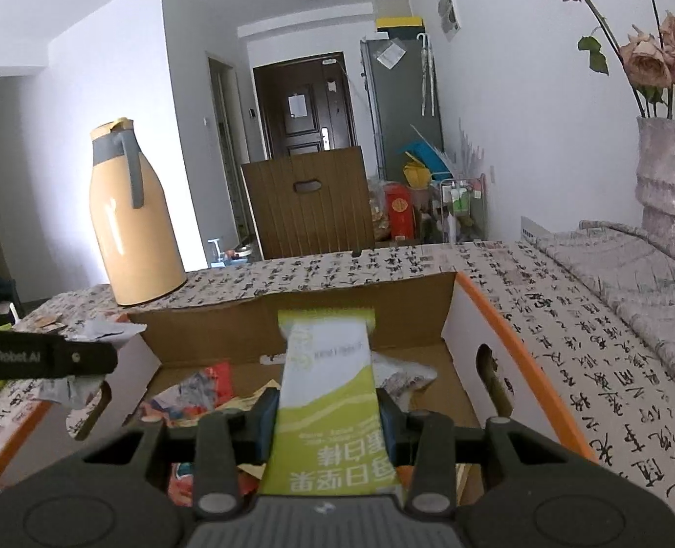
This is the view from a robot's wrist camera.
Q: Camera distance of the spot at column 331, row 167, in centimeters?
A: 114.9
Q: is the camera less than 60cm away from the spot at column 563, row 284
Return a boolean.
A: True
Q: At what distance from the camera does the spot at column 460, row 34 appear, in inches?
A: 65.6
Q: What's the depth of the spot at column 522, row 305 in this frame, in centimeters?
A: 37.1
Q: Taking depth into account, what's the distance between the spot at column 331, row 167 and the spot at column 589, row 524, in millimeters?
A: 1178
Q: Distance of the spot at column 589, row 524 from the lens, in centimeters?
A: 3.8
